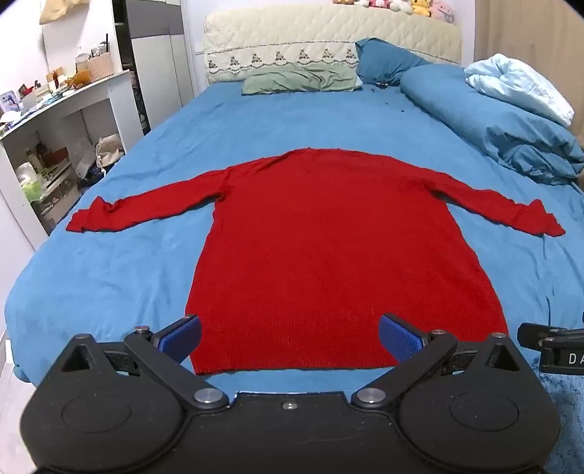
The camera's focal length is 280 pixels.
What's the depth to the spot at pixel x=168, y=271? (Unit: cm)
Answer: 37.3 cm.
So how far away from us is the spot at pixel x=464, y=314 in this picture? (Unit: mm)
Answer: 290 mm.
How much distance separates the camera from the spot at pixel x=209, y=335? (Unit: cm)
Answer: 28.8 cm.
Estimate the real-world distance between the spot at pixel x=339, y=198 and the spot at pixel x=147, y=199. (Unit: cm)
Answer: 40.4 cm.
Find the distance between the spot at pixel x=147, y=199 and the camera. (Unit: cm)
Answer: 52.9 cm.
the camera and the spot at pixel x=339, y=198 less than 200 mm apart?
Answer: No.
